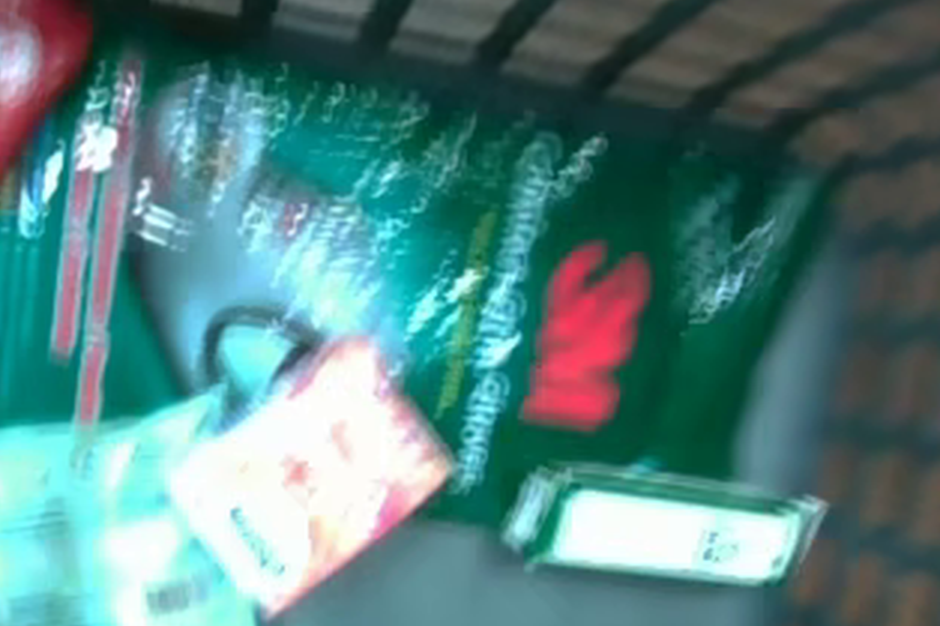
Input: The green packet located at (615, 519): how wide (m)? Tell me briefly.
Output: I'd estimate 0.034 meters.
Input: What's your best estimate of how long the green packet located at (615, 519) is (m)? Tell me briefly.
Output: Roughly 0.105 meters at its longest.
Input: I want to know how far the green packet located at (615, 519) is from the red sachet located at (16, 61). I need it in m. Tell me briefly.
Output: My estimate is 0.229 meters.
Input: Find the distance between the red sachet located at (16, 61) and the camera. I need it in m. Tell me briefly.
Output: I'd say 0.275 meters.
